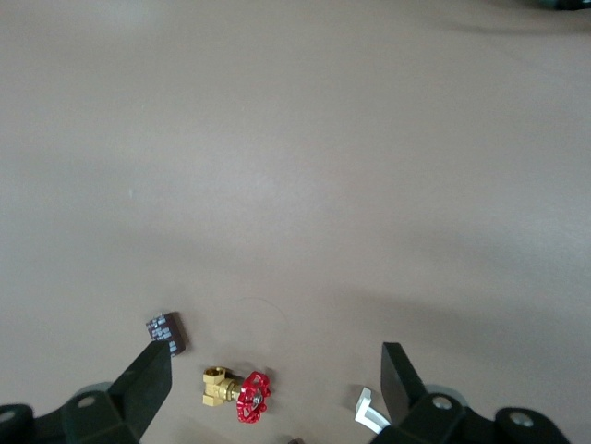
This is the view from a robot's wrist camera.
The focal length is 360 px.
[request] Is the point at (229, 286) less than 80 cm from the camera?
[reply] yep
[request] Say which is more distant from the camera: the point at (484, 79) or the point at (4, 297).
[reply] point at (4, 297)
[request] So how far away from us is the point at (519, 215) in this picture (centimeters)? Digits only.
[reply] 34.8
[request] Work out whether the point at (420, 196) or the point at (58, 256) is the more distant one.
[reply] point at (58, 256)
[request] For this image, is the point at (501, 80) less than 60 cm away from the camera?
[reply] yep
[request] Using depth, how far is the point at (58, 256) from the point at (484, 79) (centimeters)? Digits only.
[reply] 52.4
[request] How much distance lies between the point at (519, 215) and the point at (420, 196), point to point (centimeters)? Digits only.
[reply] 9.5
